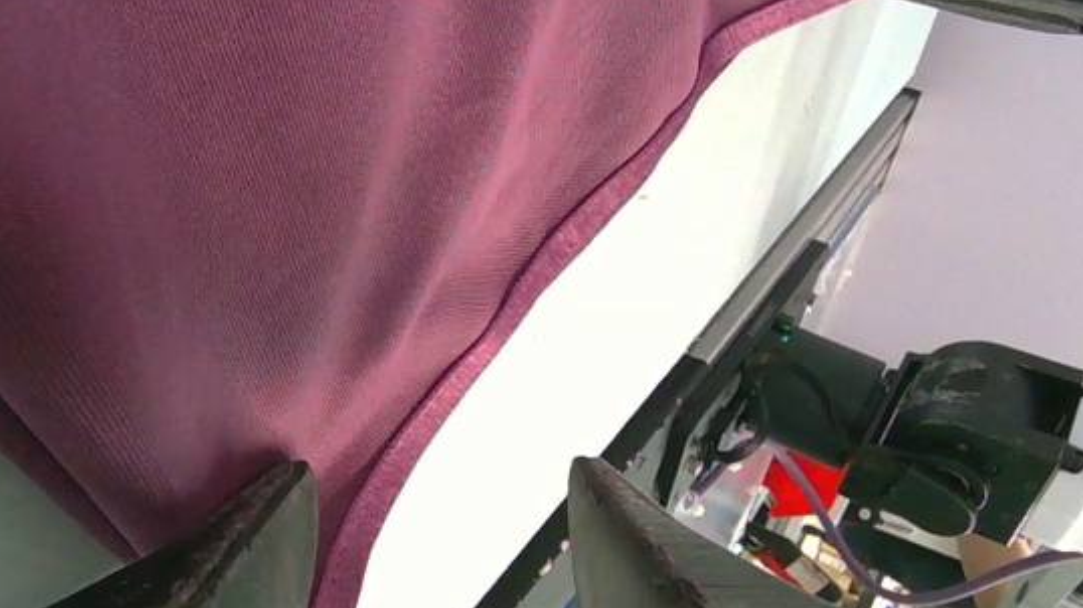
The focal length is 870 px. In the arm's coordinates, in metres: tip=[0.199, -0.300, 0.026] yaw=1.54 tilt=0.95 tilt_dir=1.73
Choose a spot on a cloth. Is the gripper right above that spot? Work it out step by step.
Cloth: pixel (192, 143)
Where the gripper would land: (357, 434)
Gap right in the picture ≈ -0.021 m
Gap up in the picture ≈ 0.065 m
Picture right, in the arm's axes = (cos(yaw), sin(yaw)) = (cos(1.54), sin(1.54)) = (0.031, 1.000)
Picture up, in the arm's axes = (-sin(yaw), cos(yaw)) = (-1.000, 0.031)
Move = gap right · picture right + gap up · picture up = -0.021 · (0.031, 1.000) + 0.065 · (-1.000, 0.031) = (-0.066, -0.019) m
New position = tip + move = (0.199, -0.300) + (-0.066, -0.019) = (0.133, -0.319) m
Distance to move = √((-0.066)² + (-0.019)²) = 0.069 m
Lined up (within 0.02 m)? 0.069 ≥ 0.02, so no
